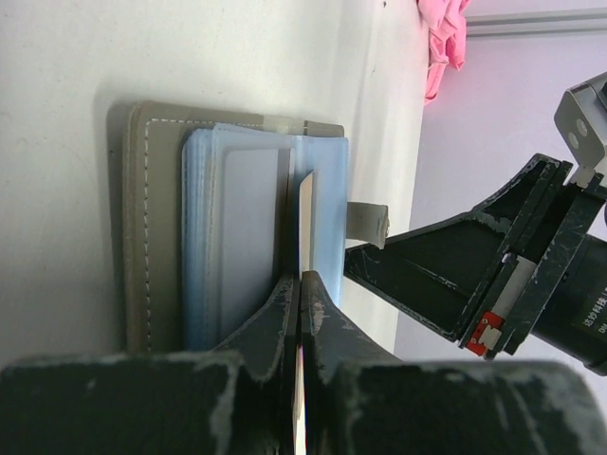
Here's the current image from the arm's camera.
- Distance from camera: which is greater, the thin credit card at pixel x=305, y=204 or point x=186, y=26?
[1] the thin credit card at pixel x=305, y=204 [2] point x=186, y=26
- 1
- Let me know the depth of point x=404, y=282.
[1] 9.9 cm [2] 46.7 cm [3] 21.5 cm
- 3
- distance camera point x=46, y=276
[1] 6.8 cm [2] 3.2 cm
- 1
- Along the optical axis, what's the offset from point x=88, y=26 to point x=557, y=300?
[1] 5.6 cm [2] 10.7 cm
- 2
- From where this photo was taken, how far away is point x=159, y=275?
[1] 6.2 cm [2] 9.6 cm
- 2
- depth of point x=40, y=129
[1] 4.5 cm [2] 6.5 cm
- 2
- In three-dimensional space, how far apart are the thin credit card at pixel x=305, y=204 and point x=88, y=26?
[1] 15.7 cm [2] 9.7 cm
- 2
